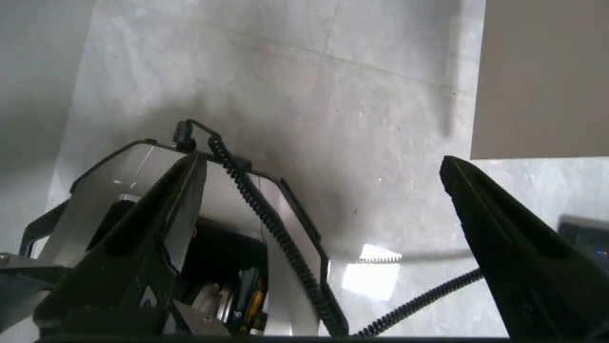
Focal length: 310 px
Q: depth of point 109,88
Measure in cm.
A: 72.4 cm
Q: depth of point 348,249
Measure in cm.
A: 70.6 cm
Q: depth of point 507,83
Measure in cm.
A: 45.1 cm
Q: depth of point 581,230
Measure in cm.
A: 64.9 cm
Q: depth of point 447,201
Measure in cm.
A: 68.2 cm
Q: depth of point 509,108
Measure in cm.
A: 44.8 cm
